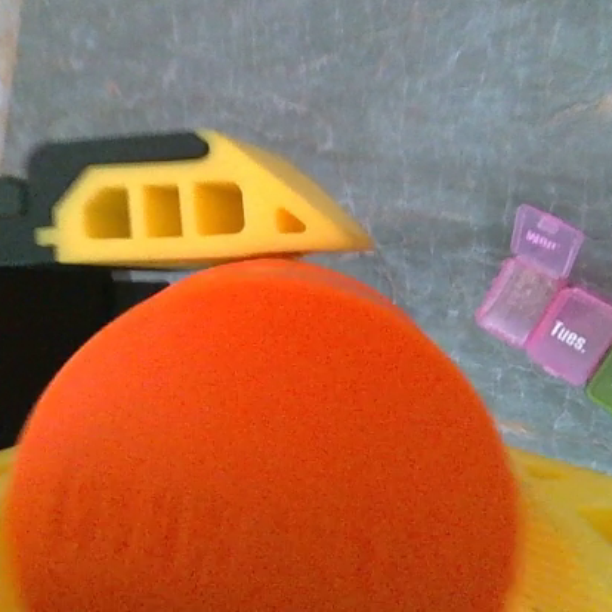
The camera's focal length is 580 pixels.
**If I'm the end effector, what's the offset to the cap near x=262, y=435 from my fingertips? [centimetres] Don't use digits.**
zero centimetres left; three centimetres up; two centimetres back

